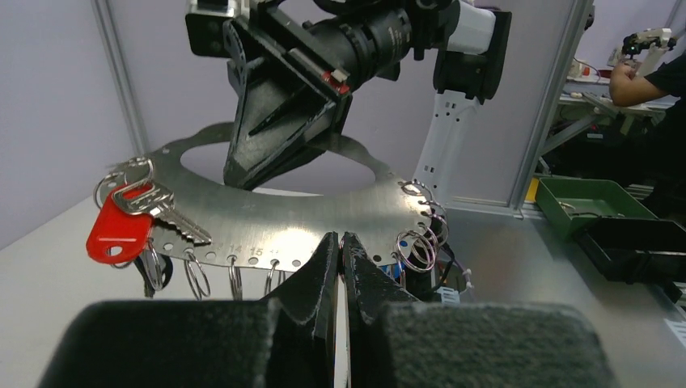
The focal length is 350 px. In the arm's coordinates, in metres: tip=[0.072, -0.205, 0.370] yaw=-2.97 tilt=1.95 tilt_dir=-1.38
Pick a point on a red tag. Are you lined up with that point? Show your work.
Red tag: at (117, 238)
Where the gripper would land if lowered straight down: below the picture
Offset right in the picture ≈ -0.107 m
Offset up in the picture ≈ 0.011 m
Picture right, in the arm's axes = (cos(yaw), sin(yaw)) = (cos(-2.97), sin(-2.97)) = (-0.985, -0.171)
Picture up, in the arm's axes = (-sin(yaw), cos(yaw)) = (0.171, -0.985)
Move = offset right × picture right + offset up × picture up = -0.107 × (-0.985, -0.171) + 0.011 × (0.171, -0.985) = (0.107, 0.007) m
New position = tip + move = (0.072, -0.205) + (0.107, 0.007) = (0.179, -0.198) m
Length of the move = √(0.107² + 0.007²) = 0.107 m
Lined up (within 0.02 m)? 0.107 ≥ 0.02, so no
